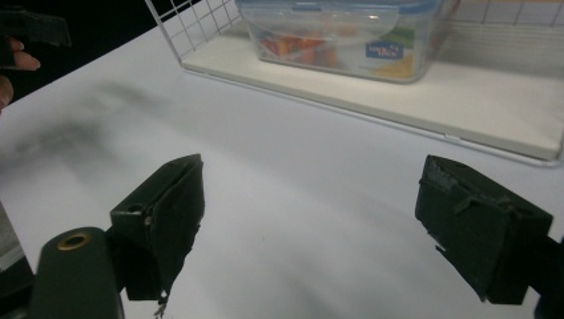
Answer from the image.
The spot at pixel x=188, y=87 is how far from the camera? 0.357 meters.
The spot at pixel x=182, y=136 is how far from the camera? 0.288 meters.
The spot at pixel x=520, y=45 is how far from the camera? 0.244 meters.
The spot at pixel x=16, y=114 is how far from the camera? 0.415 meters.
